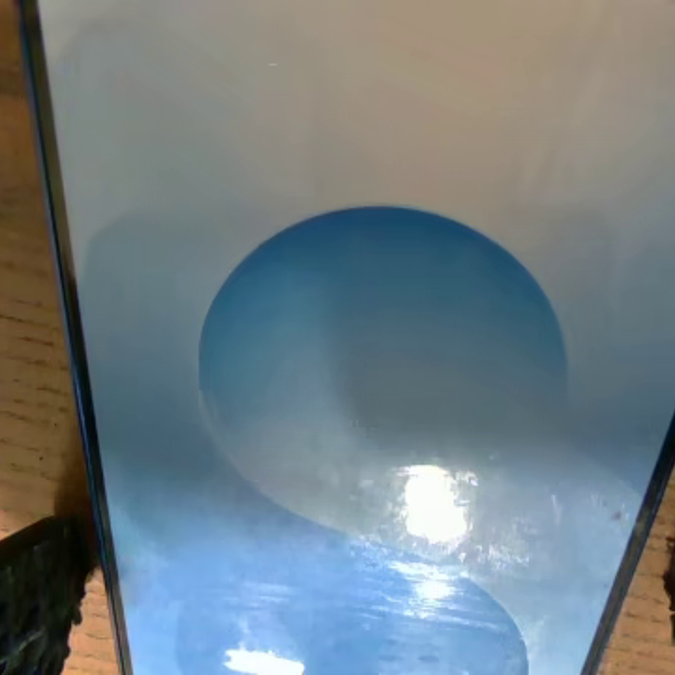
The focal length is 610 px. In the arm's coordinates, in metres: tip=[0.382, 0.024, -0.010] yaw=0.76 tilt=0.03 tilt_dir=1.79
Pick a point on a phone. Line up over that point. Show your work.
Phone: pixel (405, 203)
Spot straight below the gripper: (376, 554)
Error right in the picture ≈ 0.004 m
Error up in the picture ≈ 0.056 m
Picture right, in the arm's axes = (cos(yaw), sin(yaw)) = (cos(0.76), sin(0.76)) = (0.725, 0.689)
Picture up, in the arm's axes = (-sin(yaw), cos(yaw)) = (-0.689, 0.725)
Move = error right × picture right + error up × picture up = 0.004 × (0.725, 0.689) + 0.056 × (-0.689, 0.725) = (-0.036, 0.043) m
New position = tip + move = (0.382, 0.024) + (-0.036, 0.043) = (0.346, 0.067) m
Distance to move = √((-0.036)² + 0.043²) = 0.056 m
Lined up before the move (within 0.02 m)? 0.056 ≥ 0.02, so no
